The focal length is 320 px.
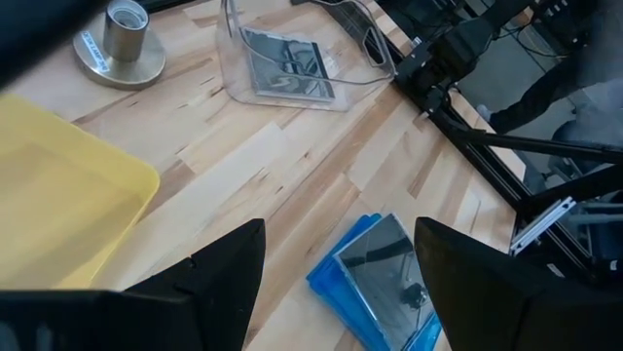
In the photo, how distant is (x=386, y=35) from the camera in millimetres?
742

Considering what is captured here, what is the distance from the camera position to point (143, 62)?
0.388 metres

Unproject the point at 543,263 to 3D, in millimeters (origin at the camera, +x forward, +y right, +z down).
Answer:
(738, 544, 201)

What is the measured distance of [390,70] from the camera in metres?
0.669

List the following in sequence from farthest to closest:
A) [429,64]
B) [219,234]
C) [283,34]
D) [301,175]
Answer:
[429,64] > [283,34] > [301,175] > [219,234]

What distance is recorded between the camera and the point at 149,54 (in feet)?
1.297

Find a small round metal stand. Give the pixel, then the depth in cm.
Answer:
[122, 44], 34.6 cm

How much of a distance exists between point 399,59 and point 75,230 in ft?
2.172

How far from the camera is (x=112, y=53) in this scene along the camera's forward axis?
0.358 m

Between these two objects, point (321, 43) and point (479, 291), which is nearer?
point (479, 291)

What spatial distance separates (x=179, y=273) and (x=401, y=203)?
1.659 feet

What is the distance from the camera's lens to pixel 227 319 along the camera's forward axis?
72 mm

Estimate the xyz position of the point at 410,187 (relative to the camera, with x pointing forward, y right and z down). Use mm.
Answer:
(567, 174, 16)

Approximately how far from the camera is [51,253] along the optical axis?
28.6cm

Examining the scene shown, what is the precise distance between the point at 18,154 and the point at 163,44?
0.207m

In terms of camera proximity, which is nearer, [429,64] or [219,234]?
[219,234]

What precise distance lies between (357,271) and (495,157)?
526 millimetres

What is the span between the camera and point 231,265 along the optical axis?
0.241 feet
